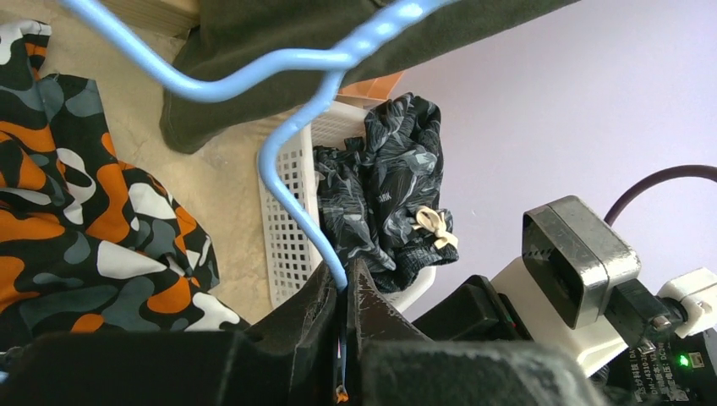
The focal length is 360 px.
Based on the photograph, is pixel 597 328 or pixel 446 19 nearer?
pixel 597 328

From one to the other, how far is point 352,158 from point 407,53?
11.06 inches

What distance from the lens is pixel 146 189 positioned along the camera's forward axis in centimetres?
28.8

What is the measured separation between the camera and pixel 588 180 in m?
0.553

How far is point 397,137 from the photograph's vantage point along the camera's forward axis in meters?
0.477

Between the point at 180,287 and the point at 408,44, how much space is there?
0.220 meters

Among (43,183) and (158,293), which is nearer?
(43,183)

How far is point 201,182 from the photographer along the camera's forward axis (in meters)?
0.356

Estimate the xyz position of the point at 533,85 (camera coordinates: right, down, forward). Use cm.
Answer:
(27.1, -19.3, 57.5)

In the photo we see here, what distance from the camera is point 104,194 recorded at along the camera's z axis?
0.790 feet

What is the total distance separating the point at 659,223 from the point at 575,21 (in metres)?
0.321

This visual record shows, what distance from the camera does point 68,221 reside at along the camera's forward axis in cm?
21.2

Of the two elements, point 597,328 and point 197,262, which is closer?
point 597,328

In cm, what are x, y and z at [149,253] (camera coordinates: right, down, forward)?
(-16.1, 3.5, 27.0)

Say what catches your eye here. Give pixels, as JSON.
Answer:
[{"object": "thin blue wire hanger", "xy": [254, 75]}]

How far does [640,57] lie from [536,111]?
14.7 cm

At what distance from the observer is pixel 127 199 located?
247mm

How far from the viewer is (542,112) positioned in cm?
57.4
